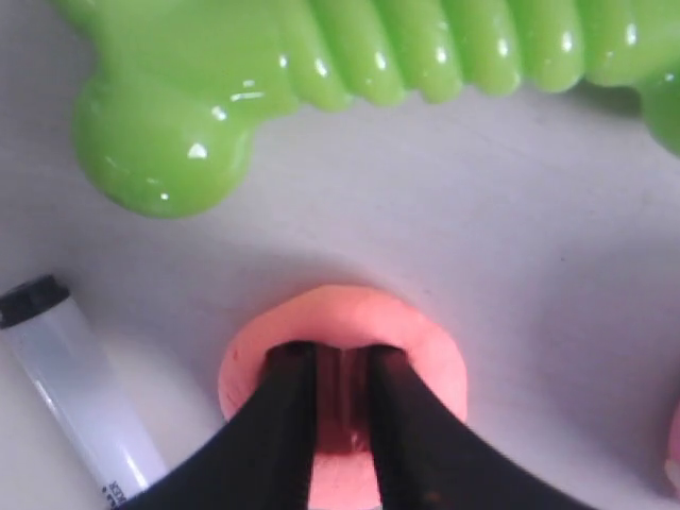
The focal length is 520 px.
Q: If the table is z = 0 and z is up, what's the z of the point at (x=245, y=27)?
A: roughly 2.4cm
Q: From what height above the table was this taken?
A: roughly 11.2cm
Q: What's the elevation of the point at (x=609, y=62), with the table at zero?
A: roughly 2.0cm
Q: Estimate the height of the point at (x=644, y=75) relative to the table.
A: roughly 1.9cm
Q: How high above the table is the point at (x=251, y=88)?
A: roughly 2.3cm
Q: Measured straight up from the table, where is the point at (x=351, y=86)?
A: roughly 1.9cm
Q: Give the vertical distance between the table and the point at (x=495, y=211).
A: roughly 0.0cm
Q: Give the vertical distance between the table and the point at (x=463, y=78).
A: roughly 1.8cm
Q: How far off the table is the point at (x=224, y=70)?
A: roughly 2.4cm
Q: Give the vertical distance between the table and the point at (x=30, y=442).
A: roughly 0.0cm
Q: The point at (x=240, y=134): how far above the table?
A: roughly 2.0cm
